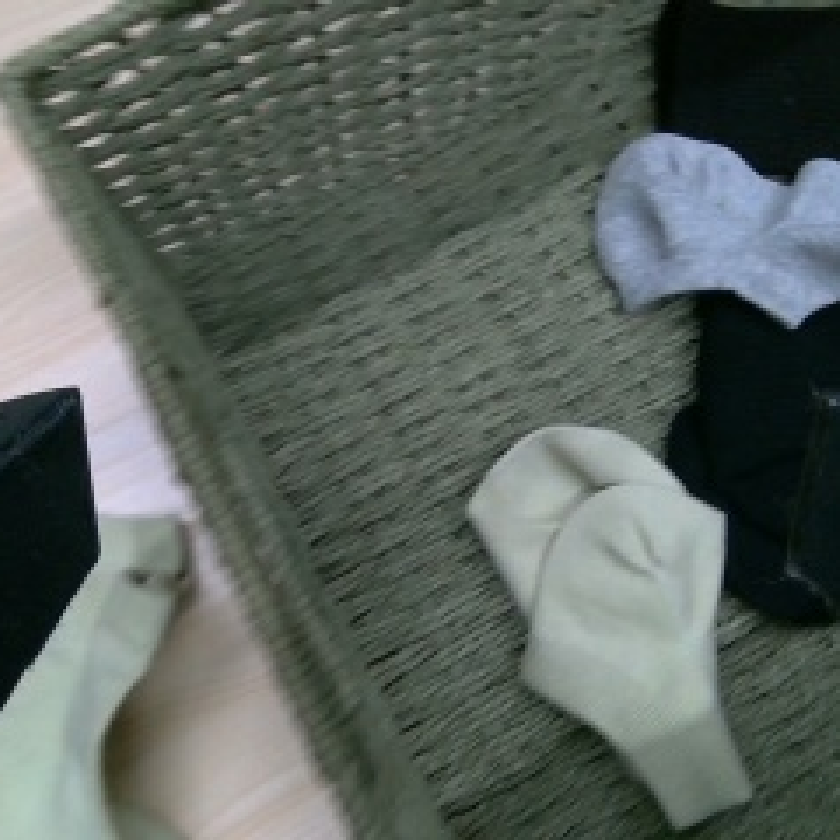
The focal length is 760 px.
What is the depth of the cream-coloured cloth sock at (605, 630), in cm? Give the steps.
Real size ≈ 6.2 cm
Edge pixels: (527, 657), (720, 592)
Size in pixels = √((720 - 527)² + (657 - 592)²) = 204 px
Depth = focal length × real size / size in pixels = 760 × 6.2 / 204 = 23.1 cm
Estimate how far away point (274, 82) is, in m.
0.226
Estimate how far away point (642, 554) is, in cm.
22.7
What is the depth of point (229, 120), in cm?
23.0
